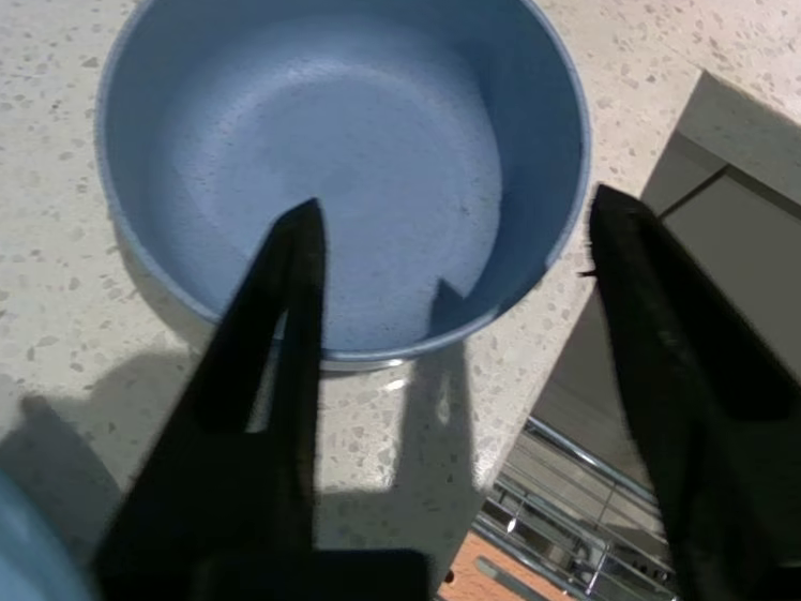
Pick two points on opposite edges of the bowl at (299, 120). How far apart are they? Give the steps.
True size ≈ 12.4 cm
Endpoints: (112, 47), (573, 227)
Size in pixels = sqrt((573 - 112)^2 + (227 - 47)^2) = 495 px
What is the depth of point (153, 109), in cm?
19.1
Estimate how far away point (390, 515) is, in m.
0.19
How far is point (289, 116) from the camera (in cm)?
21.7
